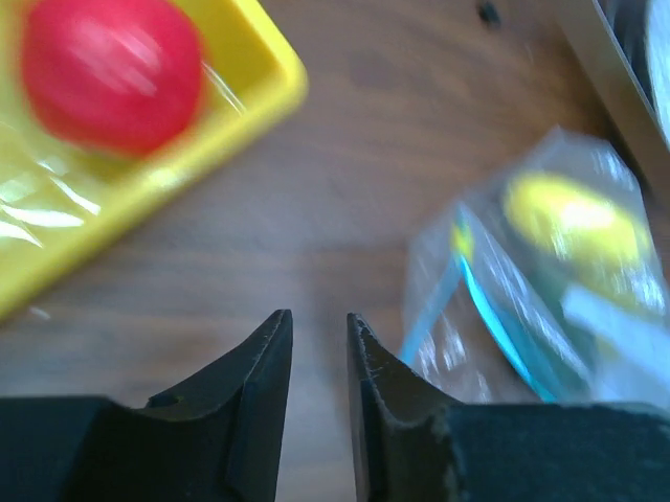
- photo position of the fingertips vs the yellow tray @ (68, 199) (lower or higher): lower
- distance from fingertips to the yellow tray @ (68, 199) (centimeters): 15.4
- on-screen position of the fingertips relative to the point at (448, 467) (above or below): above
